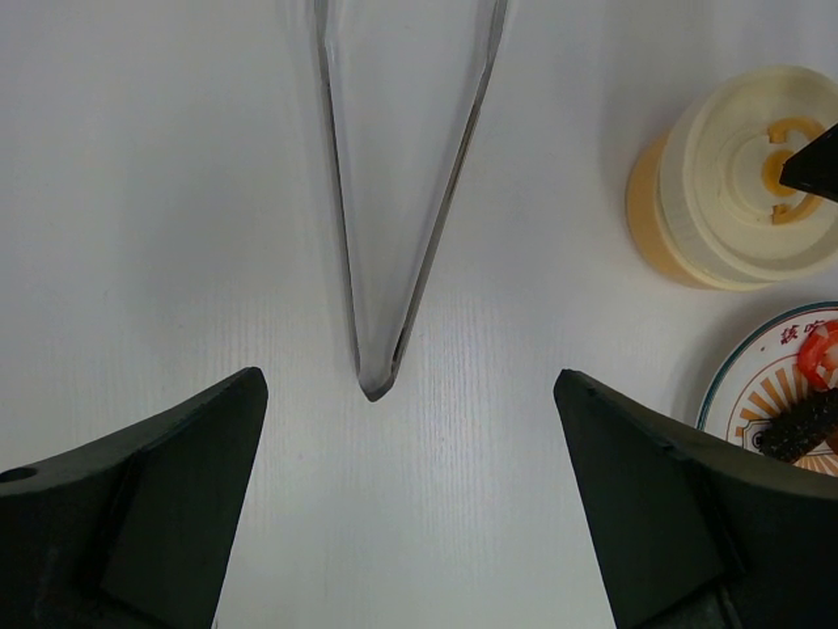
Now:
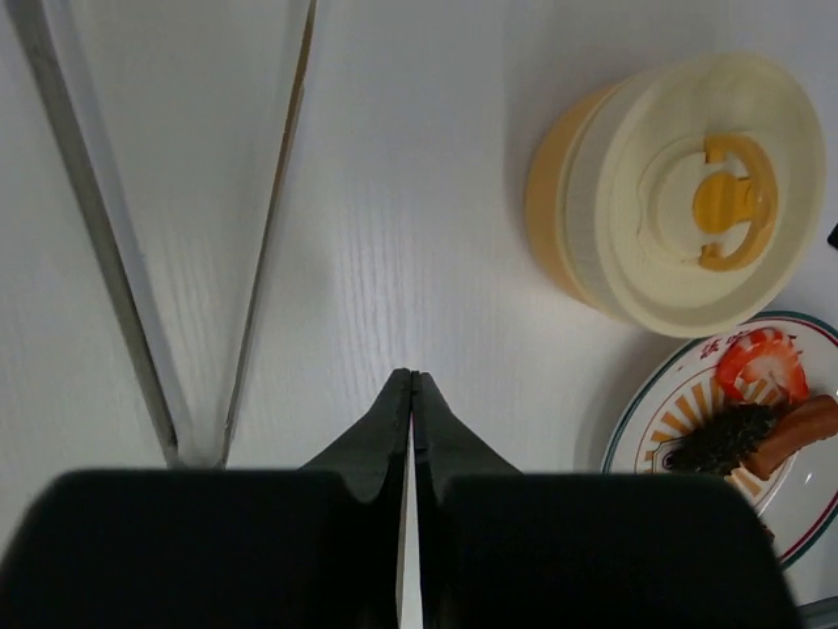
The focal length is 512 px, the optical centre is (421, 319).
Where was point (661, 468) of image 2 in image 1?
[751, 446]
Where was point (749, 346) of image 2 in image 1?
[826, 334]
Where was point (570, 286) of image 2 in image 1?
[664, 252]
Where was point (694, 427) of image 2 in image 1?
[780, 411]
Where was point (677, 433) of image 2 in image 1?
[765, 413]
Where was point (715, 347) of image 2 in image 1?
[794, 334]
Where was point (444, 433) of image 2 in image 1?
on the gripper
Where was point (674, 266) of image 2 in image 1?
[751, 225]
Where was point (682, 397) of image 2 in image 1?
[767, 379]
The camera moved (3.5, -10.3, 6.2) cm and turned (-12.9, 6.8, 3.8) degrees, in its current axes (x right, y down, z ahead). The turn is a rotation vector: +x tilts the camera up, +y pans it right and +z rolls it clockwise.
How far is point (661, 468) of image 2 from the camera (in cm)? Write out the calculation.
In image 1: (751, 446)
Lens distortion: small
Without the rotation = (751, 446) rotated by (12.9, -6.8, -3.8) degrees = (667, 306)
Disparity in y = 306 - 468 = -162 px
Pixels from centre = 306 - 319 = -13 px
Depth = (focal length · move down - pixels from centre · move ahead) / disparity = (512 · (-10.3) - (-13) · 6.2) / (-162) = (-5273.6 - (-80.6)) / (-162) = -5193 / (-162) = 32.1 cm
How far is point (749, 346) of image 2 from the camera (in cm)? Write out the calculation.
In image 1: (826, 334)
Lens distortion: small
Without the rotation = (826, 334) rotated by (12.9, -6.8, -3.8) degrees = (740, 197)
Disparity in y = 197 - 346 = -149 px
Pixels from centre = 197 - 319 = -122 px
Depth = (focal length · move down - pixels from centre · move ahead) / disparity = (512 · (-10.3) - (-122) · 6.2) / (-149) = (-5273.6 - (-756.4)) / (-149) = -4517.2 / (-149) = 30.3 cm
